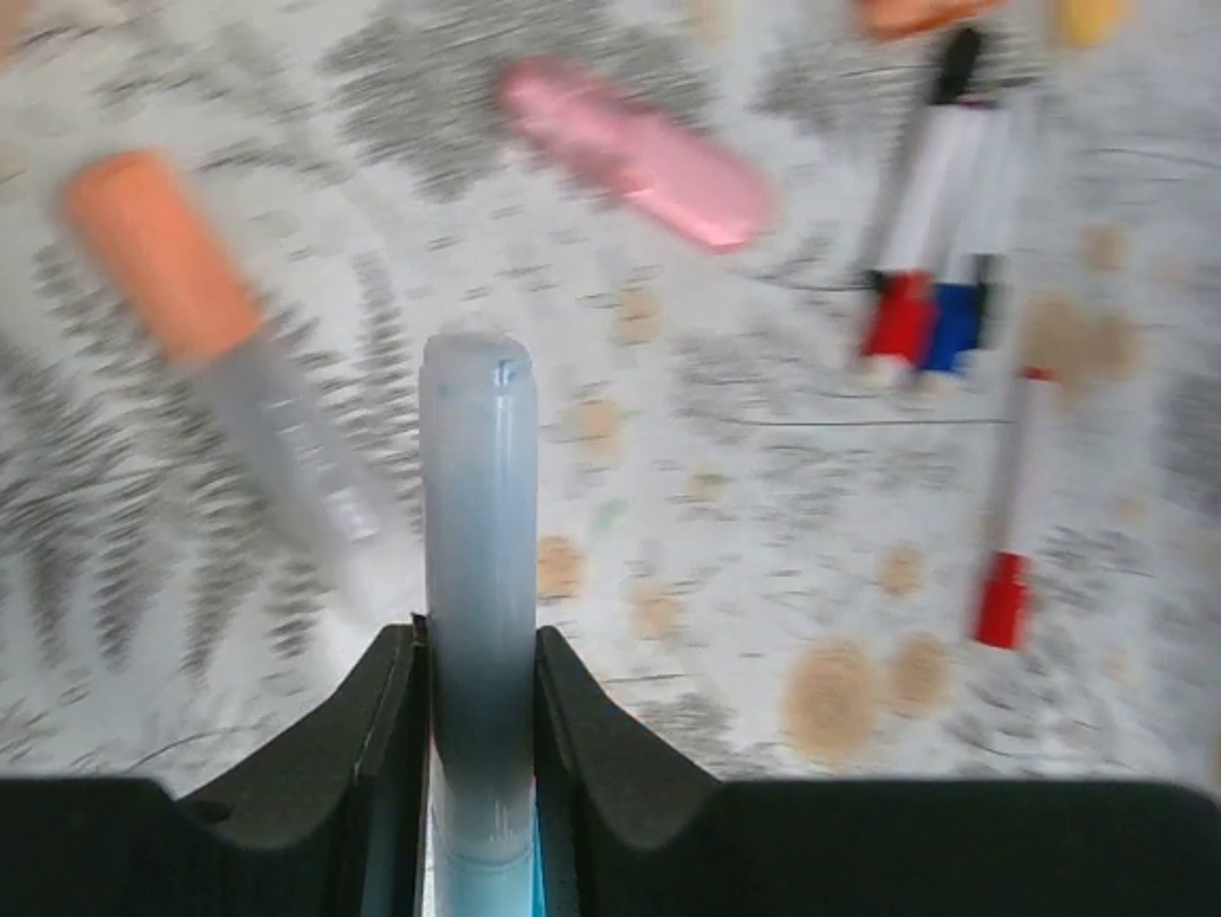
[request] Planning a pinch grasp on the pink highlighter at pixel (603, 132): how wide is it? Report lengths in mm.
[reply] About 25 millimeters, judging by the image.
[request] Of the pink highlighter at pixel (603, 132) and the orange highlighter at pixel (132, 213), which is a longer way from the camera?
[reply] That's the pink highlighter.
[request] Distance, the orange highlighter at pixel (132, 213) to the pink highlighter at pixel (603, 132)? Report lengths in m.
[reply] Looks like 0.13 meters.
